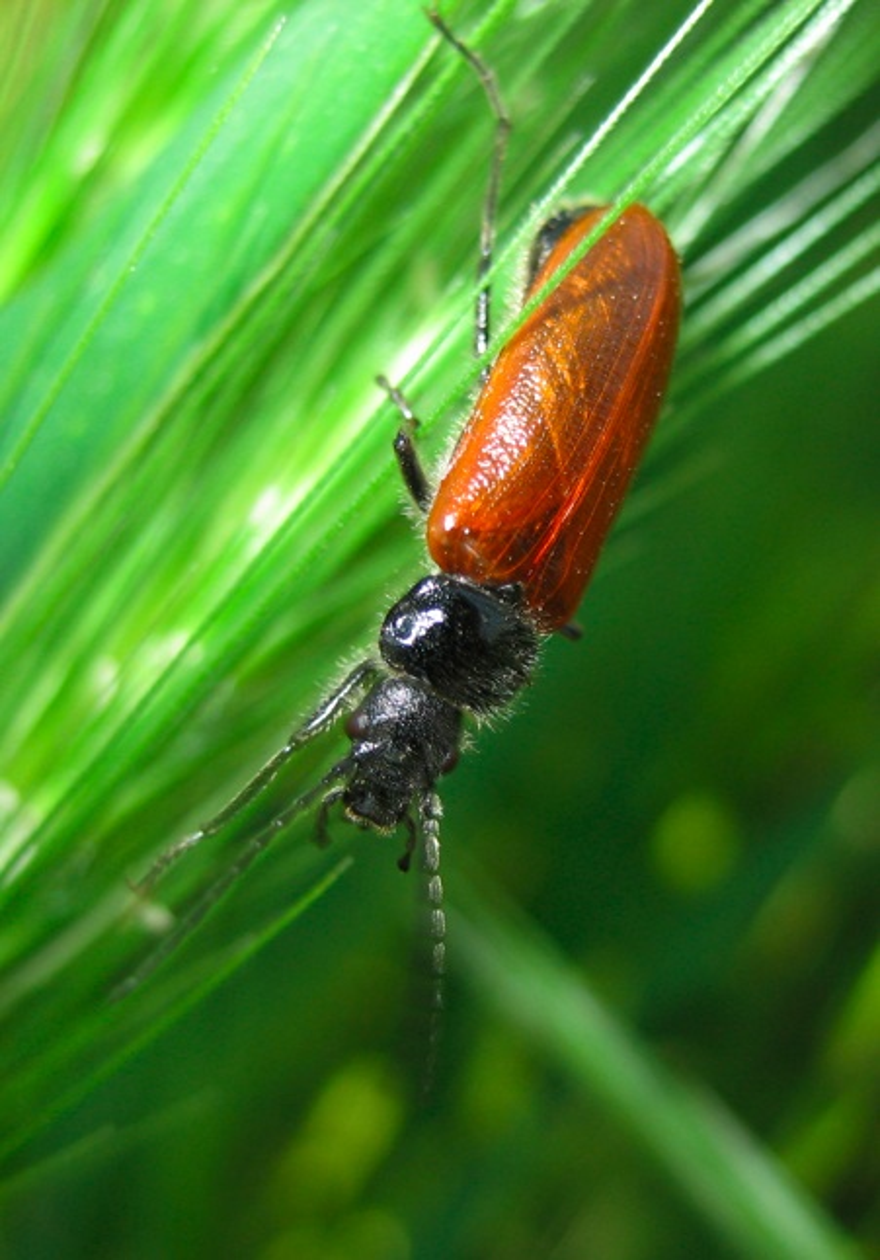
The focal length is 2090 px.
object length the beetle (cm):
2
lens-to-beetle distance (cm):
4
